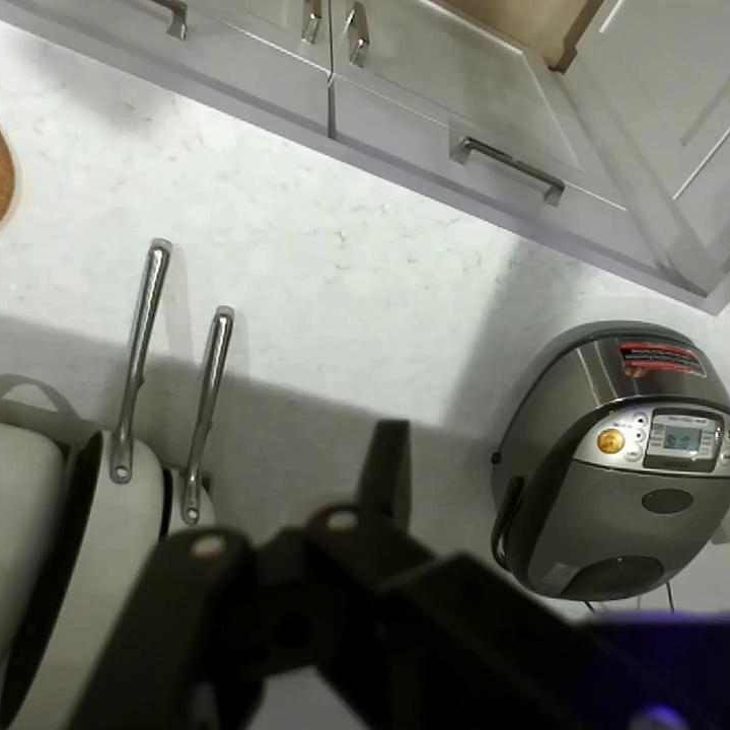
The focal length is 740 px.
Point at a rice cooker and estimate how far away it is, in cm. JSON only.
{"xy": [595, 518], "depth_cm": 78.0}
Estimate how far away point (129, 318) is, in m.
0.745
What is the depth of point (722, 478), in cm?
77.9
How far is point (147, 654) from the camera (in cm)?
8.7
